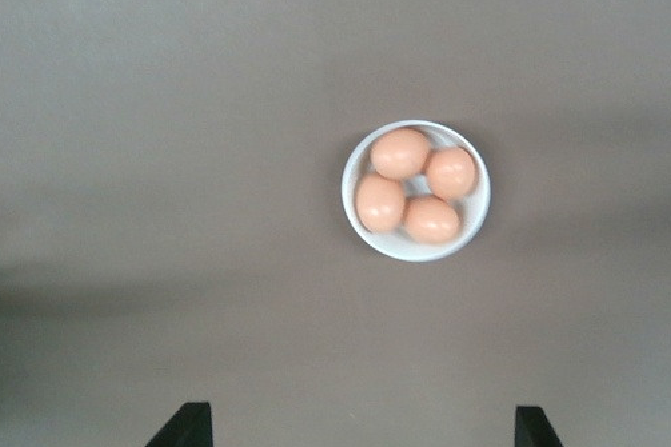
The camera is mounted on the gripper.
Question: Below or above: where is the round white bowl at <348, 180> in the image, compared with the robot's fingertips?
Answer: above

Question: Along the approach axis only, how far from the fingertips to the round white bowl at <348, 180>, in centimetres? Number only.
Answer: 27.9

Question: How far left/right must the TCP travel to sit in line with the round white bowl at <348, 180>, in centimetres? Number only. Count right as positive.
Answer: -3.1

